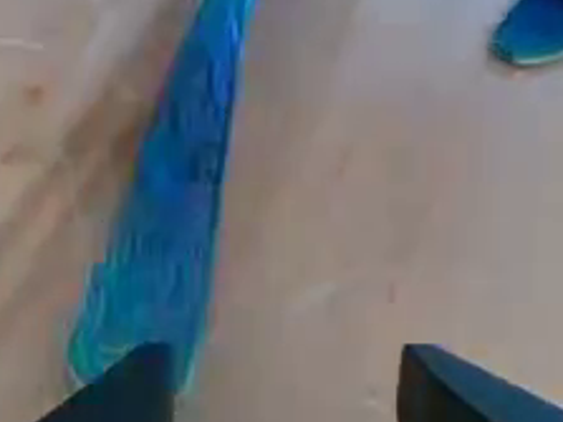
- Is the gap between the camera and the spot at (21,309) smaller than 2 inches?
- nope
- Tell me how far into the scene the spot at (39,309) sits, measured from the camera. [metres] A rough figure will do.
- approx. 0.12 metres
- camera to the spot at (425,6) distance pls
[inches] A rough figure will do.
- approx. 7 inches
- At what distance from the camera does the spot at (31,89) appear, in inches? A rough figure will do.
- approx. 6 inches
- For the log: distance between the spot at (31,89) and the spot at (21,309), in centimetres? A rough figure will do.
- approx. 4 centimetres
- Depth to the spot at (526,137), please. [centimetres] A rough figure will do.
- approx. 17 centimetres
